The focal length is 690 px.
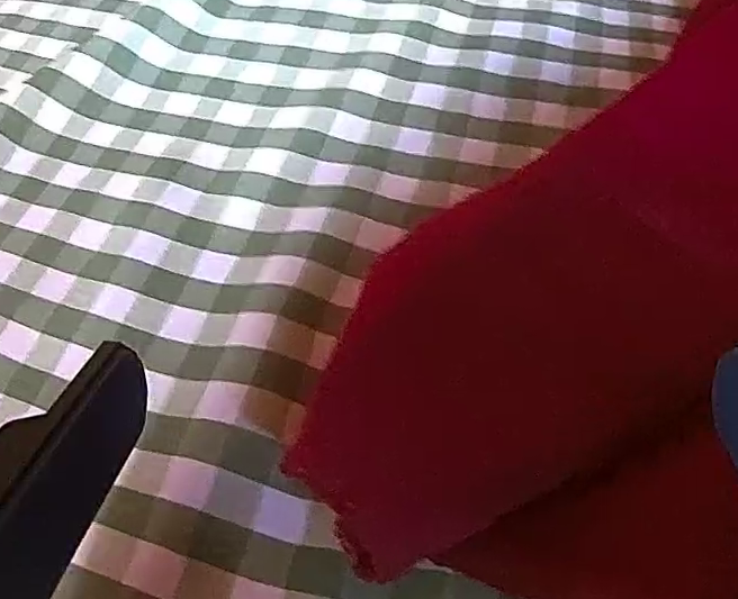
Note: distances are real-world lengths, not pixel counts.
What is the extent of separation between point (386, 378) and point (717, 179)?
0.149m

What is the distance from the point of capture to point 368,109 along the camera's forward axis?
31.3cm

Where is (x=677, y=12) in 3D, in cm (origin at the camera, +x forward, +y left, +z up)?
(35.0, -18.1, 16.2)

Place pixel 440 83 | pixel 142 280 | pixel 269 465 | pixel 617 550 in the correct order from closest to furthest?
1. pixel 617 550
2. pixel 269 465
3. pixel 142 280
4. pixel 440 83

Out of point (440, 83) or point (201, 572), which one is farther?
point (440, 83)

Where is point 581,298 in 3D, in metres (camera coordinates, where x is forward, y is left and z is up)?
(0.205, -0.064, -0.001)

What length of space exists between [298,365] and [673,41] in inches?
10.57

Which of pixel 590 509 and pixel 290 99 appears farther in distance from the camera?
pixel 290 99

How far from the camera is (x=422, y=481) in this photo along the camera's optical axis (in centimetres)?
17.8

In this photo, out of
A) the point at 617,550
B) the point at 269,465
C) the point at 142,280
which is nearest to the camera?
the point at 617,550

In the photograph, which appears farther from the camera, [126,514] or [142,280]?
[142,280]

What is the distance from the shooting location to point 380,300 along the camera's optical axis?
212 mm

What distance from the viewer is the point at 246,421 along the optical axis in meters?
0.218

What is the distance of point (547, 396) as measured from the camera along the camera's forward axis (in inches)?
7.31

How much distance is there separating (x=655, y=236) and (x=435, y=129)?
0.122 metres

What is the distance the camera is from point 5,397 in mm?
224

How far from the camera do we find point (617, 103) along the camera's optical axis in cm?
28.2

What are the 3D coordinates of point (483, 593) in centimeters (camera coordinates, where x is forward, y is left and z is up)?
(18.4, -3.0, -8.6)

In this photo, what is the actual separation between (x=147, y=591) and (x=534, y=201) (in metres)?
0.178

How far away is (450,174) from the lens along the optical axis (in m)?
0.288

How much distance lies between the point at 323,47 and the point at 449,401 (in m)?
0.224

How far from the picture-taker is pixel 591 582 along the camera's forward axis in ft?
0.551

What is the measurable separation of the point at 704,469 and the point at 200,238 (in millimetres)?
202
